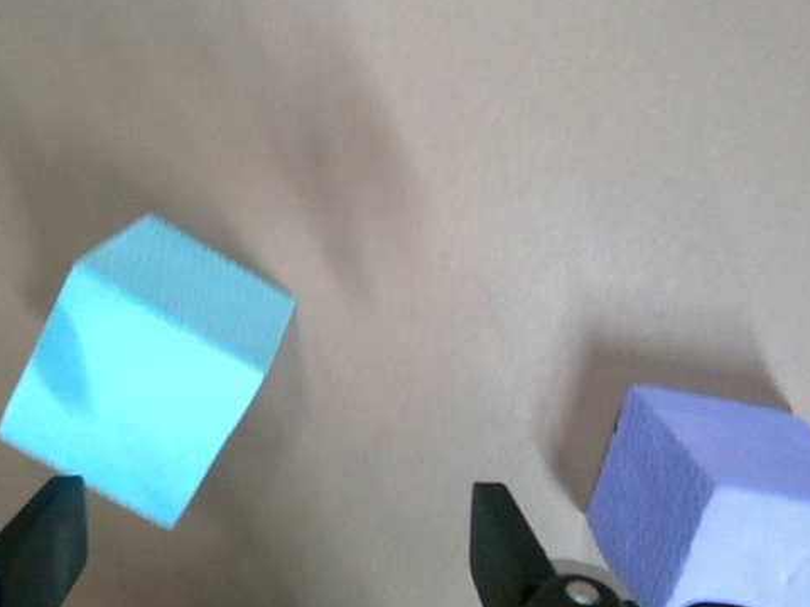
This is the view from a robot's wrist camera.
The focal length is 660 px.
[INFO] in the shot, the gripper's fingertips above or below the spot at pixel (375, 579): above
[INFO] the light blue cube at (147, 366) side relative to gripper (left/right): left
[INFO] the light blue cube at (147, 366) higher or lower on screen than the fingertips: higher
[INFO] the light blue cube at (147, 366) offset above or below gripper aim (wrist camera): 4cm up
